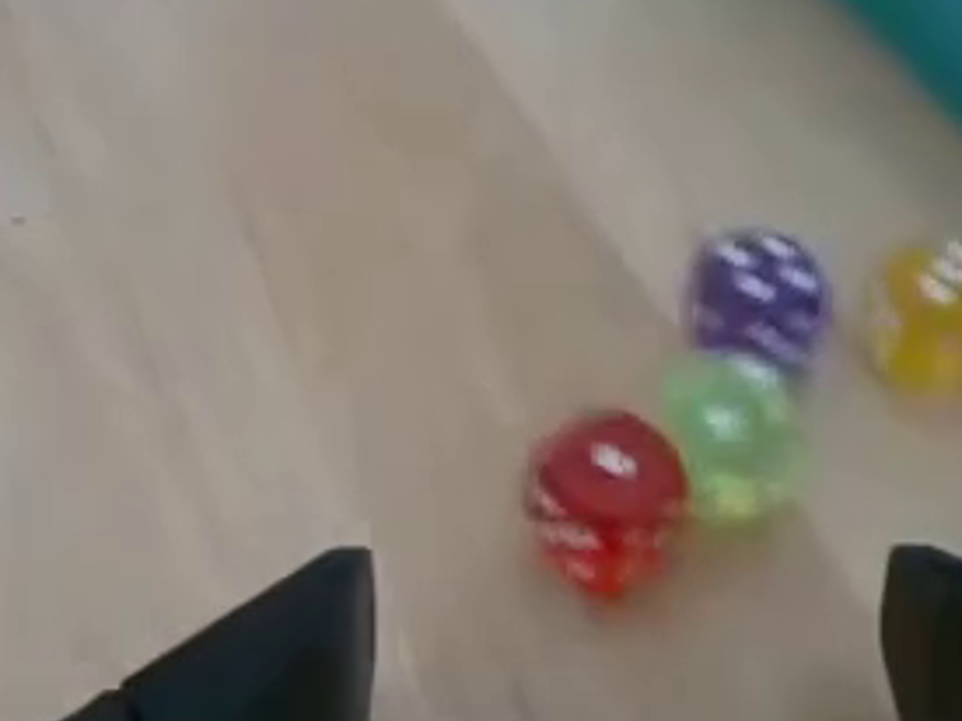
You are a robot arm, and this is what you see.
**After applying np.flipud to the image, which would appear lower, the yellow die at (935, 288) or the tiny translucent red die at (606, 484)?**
The yellow die.

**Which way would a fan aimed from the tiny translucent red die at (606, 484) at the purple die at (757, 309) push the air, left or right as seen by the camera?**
Right.

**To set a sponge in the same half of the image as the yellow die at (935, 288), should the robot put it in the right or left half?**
Right.

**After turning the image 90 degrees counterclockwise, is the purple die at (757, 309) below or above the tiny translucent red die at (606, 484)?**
Above.

